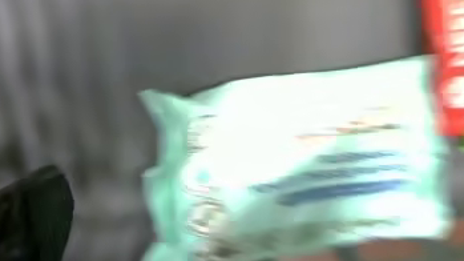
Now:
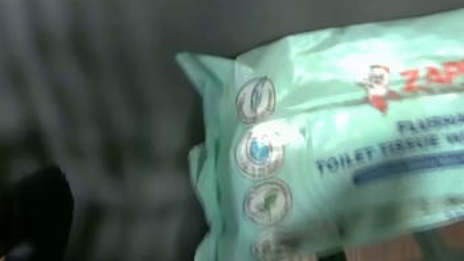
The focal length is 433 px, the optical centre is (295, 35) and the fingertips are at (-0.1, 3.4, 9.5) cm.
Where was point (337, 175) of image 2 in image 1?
[266, 198]
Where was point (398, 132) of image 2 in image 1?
[320, 164]
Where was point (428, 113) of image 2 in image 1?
[347, 150]
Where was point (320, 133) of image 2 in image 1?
[255, 162]
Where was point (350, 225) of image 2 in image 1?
[276, 241]
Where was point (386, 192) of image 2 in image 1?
[307, 214]
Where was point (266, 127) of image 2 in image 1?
[210, 155]
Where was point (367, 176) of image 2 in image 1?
[292, 200]
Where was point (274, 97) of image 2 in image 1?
[220, 131]
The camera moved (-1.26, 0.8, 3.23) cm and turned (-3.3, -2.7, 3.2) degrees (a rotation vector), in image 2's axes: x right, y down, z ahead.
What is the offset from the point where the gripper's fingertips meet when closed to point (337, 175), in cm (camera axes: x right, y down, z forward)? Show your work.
Same point in image 1: (266, 198)
Lens distortion: small
With the camera's turn undone = (266, 198) rotated by (3.3, 2.7, -3.2) degrees = (295, 171)
Disparity in x = 295 − 337 = -42 px
Pixels from centre = 295 − 295 = 0 px
Depth = (focal length × move right − pixels from centre × move ahead) / disparity = (433 × (-1.26) − 0 × 3.23) / (-42) = (-545.58 − 0) / (-42) = -545.58 / (-42) = 13.0 cm
Right of the camera = (x − centre x) × depth / focal length = (337 − 295) × 13.0 / 433 = 1.3 cm
Down from the camera = (y − centre y) × depth / focal length = (175 − 35) × 13.0 / 433 = 4.2 cm
From the fingertips = (right, down, depth) − fingertips = (1.3, 4.2, 13.0) − (-0.1, 3.4, 9.5) = (1.4, 0.8, 3.5) cm
Between the fingers? no
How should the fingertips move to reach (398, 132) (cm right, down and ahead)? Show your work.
Same point in image 1: (320, 164)
Lens distortion: small
With the camera's turn undone = (320, 164) rotated by (3.3, 2.7, -3.2) degrees = (346, 136)
Disparity in x = 346 − 398 = -52 px
Pixels from centre = 346 − 295 = 51 px
Depth = (focal length × move right − pixels from centre × move ahead) / disparity = (433 × (-1.26) − 51 × 3.23) / (-52) = (-545.58 − 164.73) / (-52) = -710.31 / (-52) = 13.7 cm
Right of the camera = (x − centre x) × depth / focal length = (398 − 295) × 13.7 / 433 = 3.3 cm
Down from the camera = (y − centre y) × depth / focal length = (132 − 35) × 13.7 / 433 = 3.1 cm
From the fingertips = (right, down, depth) − fingertips = (3.3, 3.1, 13.7) − (-0.1, 3.4, 9.5) = (3.4, -0.3, 4.2) cm
Between the fingers? no
